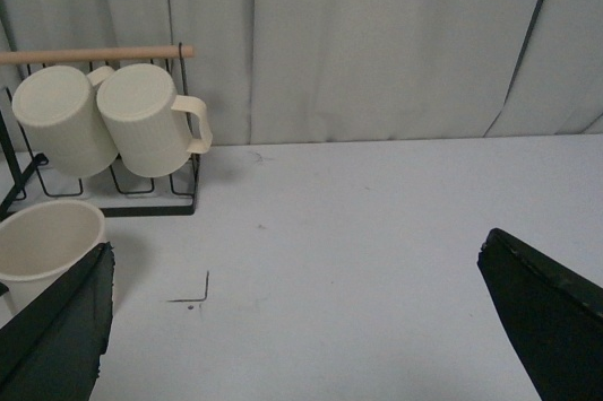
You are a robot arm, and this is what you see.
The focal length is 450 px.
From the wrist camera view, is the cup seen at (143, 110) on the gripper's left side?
yes
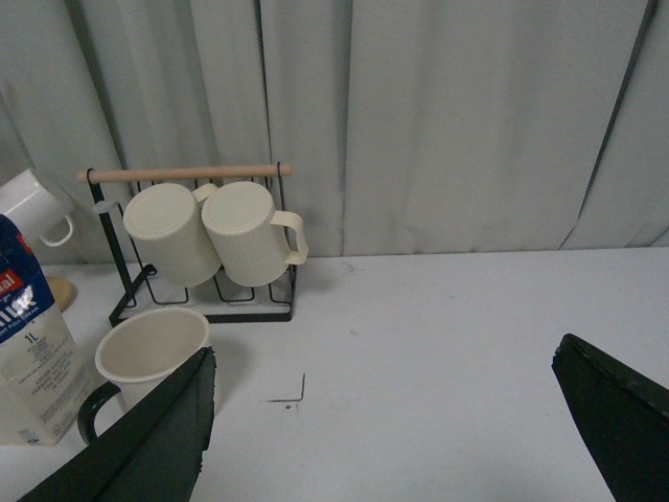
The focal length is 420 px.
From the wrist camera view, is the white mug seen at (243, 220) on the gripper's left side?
yes
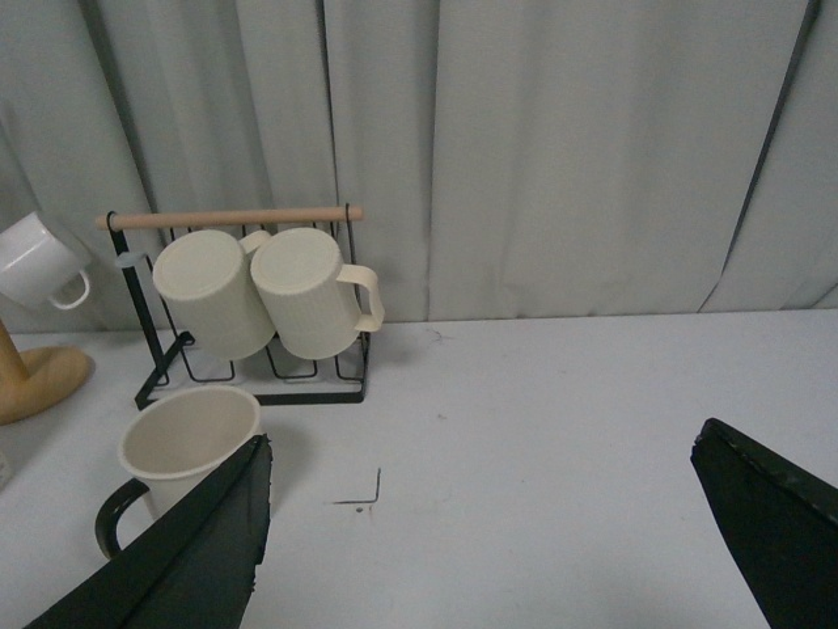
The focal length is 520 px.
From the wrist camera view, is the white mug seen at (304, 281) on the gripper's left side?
yes
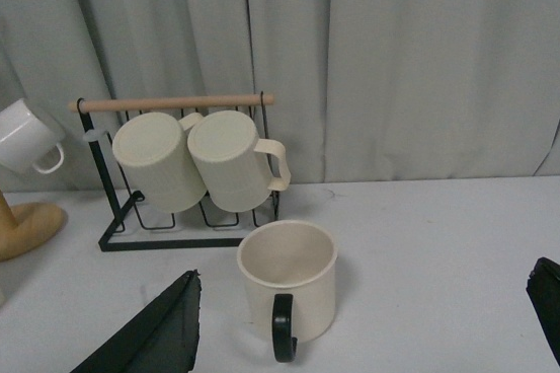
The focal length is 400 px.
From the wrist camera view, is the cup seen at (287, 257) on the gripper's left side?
yes
